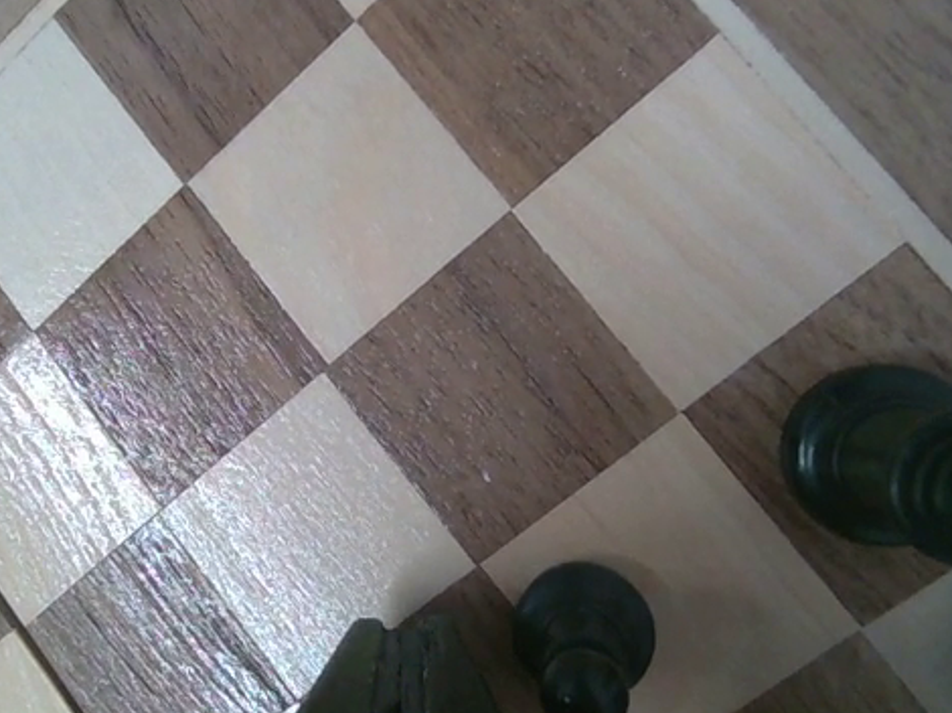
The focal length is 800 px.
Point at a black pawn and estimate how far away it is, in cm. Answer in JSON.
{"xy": [582, 624], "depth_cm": 8.3}
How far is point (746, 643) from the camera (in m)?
0.089
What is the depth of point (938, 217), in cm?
8.3
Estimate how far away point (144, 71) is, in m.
0.103
